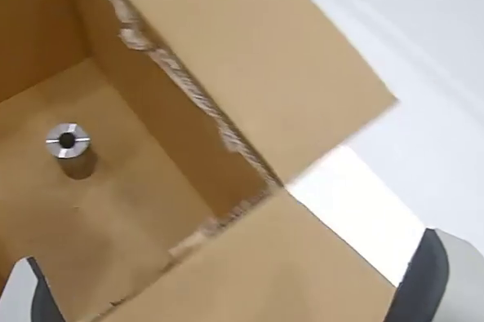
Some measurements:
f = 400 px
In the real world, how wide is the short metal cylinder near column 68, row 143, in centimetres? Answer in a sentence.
To grasp the short metal cylinder near column 68, row 143, the gripper must open about 3.9 cm.
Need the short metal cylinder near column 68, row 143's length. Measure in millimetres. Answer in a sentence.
The object referred to as the short metal cylinder near column 68, row 143 is roughly 60 mm long.
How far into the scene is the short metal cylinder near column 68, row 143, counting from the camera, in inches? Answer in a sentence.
Measured from the camera, the short metal cylinder near column 68, row 143 is 15.8 in away.
